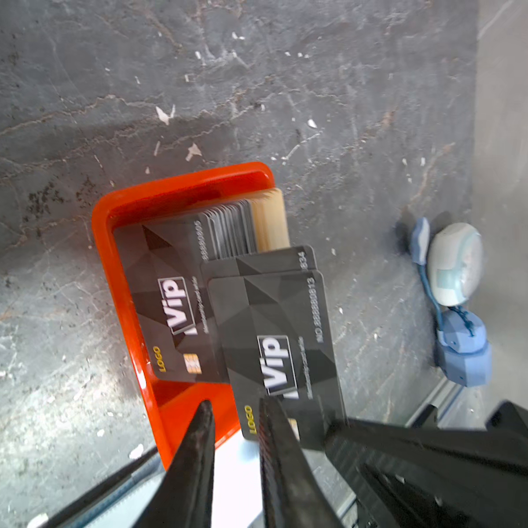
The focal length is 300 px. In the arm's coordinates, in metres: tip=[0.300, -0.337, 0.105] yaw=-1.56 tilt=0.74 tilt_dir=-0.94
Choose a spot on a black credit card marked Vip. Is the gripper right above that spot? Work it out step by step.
Black credit card marked Vip: at (276, 356)
Going straight down, the gripper lands at: (145, 342)
Gap right in the picture ~ 0.037 m
Gap up in the picture ~ 0.004 m
Picture right, in the arm's axes = (cos(yaw), sin(yaw)) = (cos(-1.56), sin(-1.56)) = (0.011, -1.000)
Picture up, in the arm's axes = (-sin(yaw), cos(yaw)) = (1.000, 0.011)
Move = gap right * picture right + gap up * picture up = 0.037 * (0.011, -1.000) + 0.004 * (1.000, 0.011) = (0.004, -0.037) m
Goal = tip + move = (0.300, -0.337) + (0.004, -0.037) = (0.304, -0.374) m
Distance to move = sqrt(0.004**2 + (-0.037)**2) = 0.037 m
Lined up (within 0.02 m)? 0.037 >= 0.02, so no
